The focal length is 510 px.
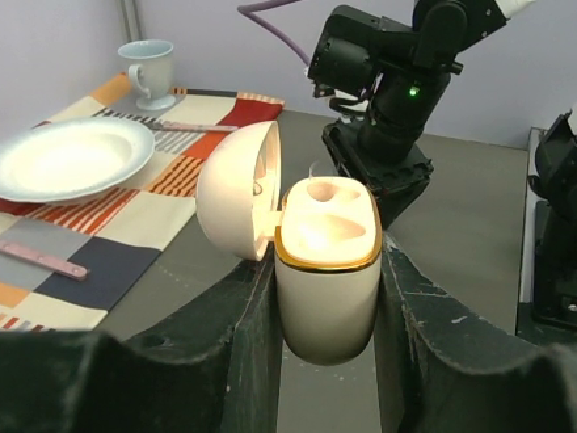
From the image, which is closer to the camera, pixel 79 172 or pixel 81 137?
pixel 79 172

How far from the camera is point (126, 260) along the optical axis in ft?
1.833

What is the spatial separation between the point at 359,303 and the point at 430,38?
341 millimetres

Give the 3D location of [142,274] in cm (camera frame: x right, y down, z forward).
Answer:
(-14.9, 5.9, 54.0)

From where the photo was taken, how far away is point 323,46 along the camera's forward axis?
0.431 meters

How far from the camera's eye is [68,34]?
32.99 inches

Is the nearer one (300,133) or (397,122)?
(397,122)

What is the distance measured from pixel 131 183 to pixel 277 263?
0.601 meters

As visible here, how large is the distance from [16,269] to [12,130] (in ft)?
1.083

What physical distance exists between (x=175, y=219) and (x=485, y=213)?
370 millimetres

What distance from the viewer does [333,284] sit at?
102mm

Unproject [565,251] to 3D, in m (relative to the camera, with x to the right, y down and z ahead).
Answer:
(0.274, 0.035, 0.489)

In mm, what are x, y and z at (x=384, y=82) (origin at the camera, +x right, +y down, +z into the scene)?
(86, -120, 447)

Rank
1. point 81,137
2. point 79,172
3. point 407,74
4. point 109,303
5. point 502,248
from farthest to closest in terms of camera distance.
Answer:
1. point 81,137
2. point 79,172
3. point 502,248
4. point 109,303
5. point 407,74

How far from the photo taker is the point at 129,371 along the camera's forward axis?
1.75 inches

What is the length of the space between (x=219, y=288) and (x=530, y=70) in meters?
0.749

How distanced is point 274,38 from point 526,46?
1.306 feet

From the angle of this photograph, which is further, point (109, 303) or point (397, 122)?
point (109, 303)

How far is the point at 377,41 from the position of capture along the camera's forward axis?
16.47 inches

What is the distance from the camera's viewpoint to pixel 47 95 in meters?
0.833

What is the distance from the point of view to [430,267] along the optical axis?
537mm

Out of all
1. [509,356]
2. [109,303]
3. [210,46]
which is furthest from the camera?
[210,46]

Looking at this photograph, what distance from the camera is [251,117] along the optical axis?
0.811m
